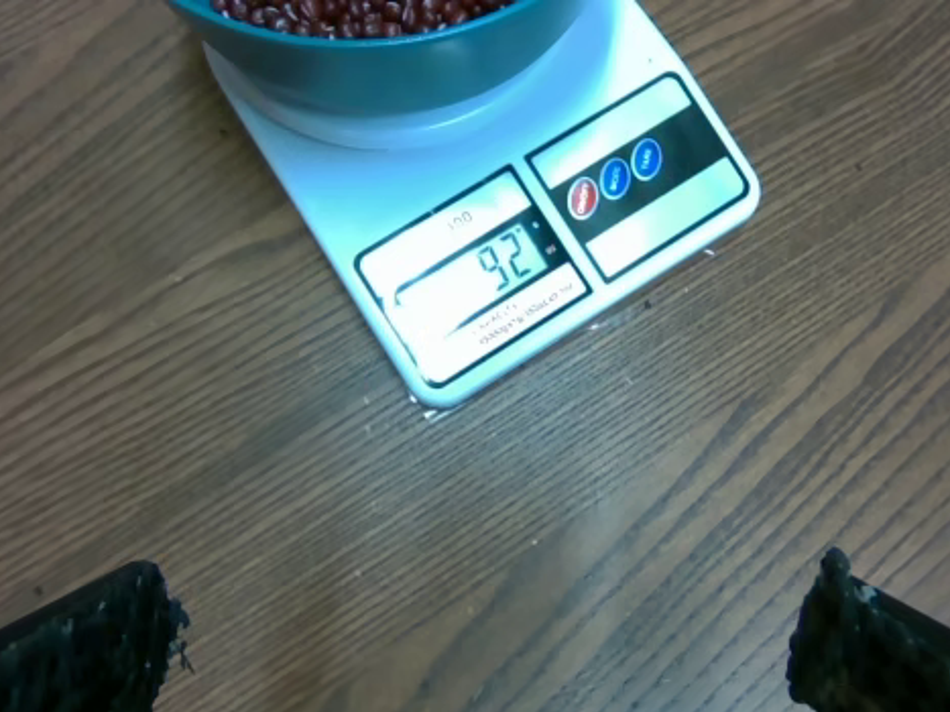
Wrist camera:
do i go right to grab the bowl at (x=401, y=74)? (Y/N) N
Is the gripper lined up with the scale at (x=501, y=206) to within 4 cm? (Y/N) Y
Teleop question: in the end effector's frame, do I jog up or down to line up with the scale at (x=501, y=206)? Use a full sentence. To aim directly at the scale at (x=501, y=206), the end effector must shift, in its own frame, up.
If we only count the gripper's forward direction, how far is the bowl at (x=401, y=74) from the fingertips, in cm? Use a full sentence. Looking down the gripper's axis, the fingertips are behind the bowl at (x=401, y=74) by 12.0 cm.
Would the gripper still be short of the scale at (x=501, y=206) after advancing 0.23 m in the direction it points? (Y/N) N
